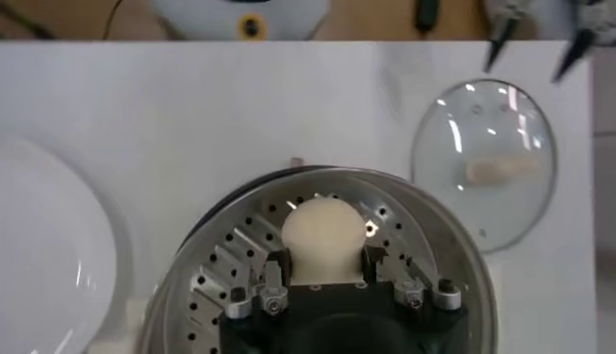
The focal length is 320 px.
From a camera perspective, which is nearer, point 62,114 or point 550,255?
point 62,114

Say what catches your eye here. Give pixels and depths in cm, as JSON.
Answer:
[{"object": "perforated tray", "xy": [236, 260], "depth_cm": 29.2}]

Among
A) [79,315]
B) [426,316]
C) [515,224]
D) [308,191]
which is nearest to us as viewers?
[426,316]

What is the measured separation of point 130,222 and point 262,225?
21.4 centimetres

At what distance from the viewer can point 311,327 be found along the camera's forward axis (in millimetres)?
135

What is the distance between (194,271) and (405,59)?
1.396 feet

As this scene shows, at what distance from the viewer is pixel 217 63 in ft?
1.399

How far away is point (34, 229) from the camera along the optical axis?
1.218ft

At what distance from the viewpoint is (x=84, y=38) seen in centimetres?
101.5

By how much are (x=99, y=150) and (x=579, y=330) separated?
2.736 ft

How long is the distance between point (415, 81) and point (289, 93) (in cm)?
20.3

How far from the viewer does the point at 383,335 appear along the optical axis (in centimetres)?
12.9

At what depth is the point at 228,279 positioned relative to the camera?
29.1 centimetres

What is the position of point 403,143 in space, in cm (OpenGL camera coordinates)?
(14.2, 5.7, -49.3)

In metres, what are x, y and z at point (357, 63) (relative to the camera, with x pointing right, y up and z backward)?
(0.068, 0.174, -0.475)

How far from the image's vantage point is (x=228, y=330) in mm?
137

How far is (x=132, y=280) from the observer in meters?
0.406

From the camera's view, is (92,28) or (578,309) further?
(92,28)
